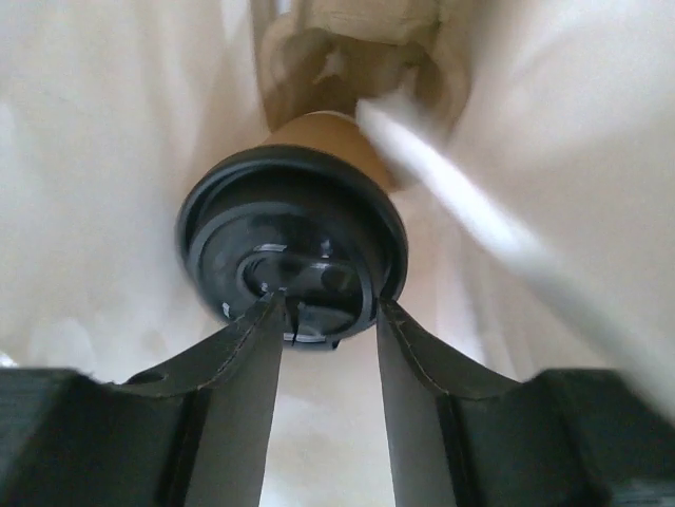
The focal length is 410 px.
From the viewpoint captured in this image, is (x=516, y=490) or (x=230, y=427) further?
(x=230, y=427)

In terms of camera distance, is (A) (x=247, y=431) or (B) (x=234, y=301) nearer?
(A) (x=247, y=431)

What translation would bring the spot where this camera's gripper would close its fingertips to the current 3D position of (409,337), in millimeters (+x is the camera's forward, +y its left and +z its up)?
(-50, -20, -2)

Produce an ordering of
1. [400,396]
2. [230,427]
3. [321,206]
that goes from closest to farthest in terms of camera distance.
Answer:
[230,427] < [400,396] < [321,206]

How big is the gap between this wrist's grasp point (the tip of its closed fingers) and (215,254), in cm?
4.6

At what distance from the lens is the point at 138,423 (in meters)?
0.048

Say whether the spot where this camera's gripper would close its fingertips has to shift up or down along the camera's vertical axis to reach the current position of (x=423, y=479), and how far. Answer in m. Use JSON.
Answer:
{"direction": "down", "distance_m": 0.024}

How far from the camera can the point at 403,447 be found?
0.094 metres

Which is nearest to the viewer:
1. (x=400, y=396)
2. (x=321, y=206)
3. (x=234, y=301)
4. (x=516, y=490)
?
(x=516, y=490)

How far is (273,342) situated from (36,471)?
0.291ft

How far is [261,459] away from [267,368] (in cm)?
2.3

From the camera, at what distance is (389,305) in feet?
0.416

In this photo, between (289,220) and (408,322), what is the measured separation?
54 millimetres

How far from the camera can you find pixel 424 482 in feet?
0.251

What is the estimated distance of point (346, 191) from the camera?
14.4 cm

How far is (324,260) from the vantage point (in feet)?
0.473

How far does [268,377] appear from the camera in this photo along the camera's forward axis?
114 mm

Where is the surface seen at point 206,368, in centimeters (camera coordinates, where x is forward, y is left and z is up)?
(7.8, 2.5, -2.2)

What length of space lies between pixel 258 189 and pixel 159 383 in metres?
0.085

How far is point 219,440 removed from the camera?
0.069 m

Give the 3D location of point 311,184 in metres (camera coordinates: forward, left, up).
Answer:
(0.143, 0.009, 0.024)

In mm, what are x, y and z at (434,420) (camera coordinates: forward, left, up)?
(65, -15, -26)

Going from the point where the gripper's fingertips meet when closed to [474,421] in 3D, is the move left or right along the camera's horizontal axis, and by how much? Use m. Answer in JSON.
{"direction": "right", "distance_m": 0.019}

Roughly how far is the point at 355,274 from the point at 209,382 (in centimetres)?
8.5

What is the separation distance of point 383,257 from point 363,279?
0.013 meters

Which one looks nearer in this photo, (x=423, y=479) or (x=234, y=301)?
(x=423, y=479)

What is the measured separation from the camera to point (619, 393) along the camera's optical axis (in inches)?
1.31
